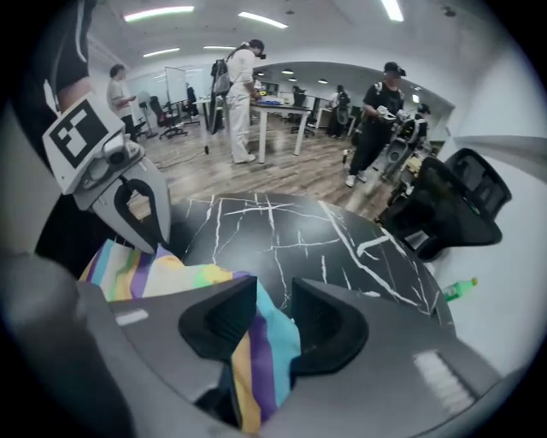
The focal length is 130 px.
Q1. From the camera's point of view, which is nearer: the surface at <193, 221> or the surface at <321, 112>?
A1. the surface at <193, 221>

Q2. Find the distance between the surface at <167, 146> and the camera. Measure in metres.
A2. about 2.10 m

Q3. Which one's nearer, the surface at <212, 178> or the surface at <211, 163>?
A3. the surface at <212, 178>

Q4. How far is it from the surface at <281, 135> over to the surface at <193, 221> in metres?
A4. about 3.12 m

